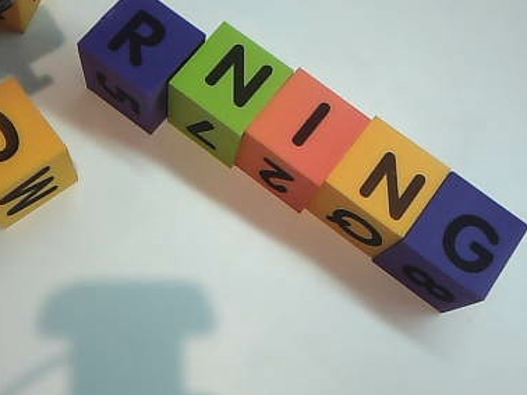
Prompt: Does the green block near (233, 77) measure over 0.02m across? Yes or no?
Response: yes

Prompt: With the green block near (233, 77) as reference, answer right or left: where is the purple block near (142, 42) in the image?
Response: left

